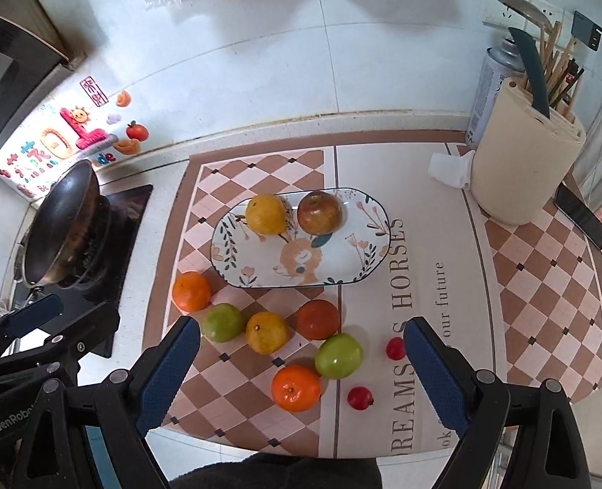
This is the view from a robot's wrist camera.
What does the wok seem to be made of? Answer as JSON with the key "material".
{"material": "metal"}
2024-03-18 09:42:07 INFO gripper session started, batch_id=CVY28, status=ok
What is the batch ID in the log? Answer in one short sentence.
The batch ID is CVY28.
Please tell me the depth of the beige utensil holder located at (523, 165) as seen from the camera. Report lengths in mm.
261 mm
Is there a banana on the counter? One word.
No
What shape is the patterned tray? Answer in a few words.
Oblong with rounded corners
